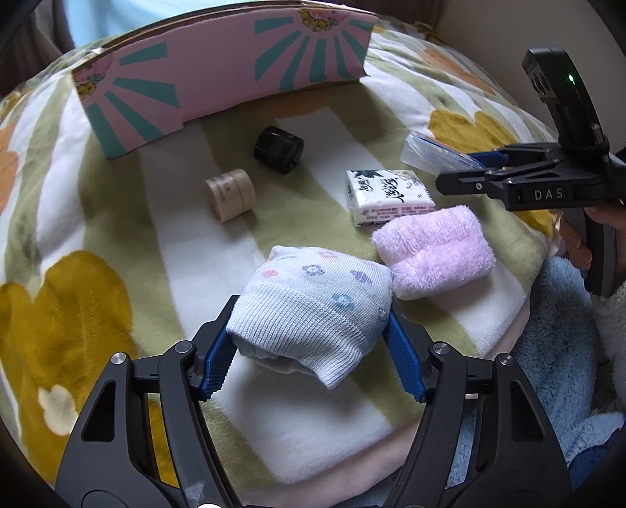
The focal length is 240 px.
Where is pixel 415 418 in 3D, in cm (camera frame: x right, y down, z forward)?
(6.0, 10.6, 10.4)

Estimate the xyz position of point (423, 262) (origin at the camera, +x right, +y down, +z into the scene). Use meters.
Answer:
(0.060, 0.013, 0.122)

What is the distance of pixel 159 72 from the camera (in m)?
0.129

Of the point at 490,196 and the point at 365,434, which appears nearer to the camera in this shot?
the point at 365,434

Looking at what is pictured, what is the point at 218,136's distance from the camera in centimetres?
20.1

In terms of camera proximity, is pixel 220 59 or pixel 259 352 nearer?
pixel 259 352

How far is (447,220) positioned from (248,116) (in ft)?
0.675

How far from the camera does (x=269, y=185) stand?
7.61 inches

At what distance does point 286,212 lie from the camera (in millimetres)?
183

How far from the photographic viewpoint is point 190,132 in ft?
0.633

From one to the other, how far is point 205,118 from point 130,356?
8.52 inches

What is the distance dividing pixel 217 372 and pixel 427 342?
0.079 m

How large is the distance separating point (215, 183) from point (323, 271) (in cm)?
10.5

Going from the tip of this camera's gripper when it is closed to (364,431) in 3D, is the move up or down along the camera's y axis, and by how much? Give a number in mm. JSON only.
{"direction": "down", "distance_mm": 70}

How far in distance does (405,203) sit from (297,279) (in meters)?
0.108

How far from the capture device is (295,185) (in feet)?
0.650

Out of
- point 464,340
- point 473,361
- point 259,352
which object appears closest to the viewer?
point 473,361

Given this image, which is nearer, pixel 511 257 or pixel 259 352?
pixel 259 352

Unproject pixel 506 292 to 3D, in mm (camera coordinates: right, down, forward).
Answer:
(145, 40, 135)

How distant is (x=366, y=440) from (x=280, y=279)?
10.3 centimetres

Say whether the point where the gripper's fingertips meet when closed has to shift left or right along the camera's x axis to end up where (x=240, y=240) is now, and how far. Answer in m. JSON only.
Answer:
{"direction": "left", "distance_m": 0.052}

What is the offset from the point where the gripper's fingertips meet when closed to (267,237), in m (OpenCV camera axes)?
(-0.033, -0.036, 0.038)

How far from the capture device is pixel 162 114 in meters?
0.162

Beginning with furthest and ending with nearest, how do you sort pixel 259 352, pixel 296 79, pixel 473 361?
pixel 296 79, pixel 259 352, pixel 473 361

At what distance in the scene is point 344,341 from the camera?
0.285ft

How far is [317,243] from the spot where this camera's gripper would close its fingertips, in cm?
5.0

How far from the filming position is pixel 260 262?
0.157 metres
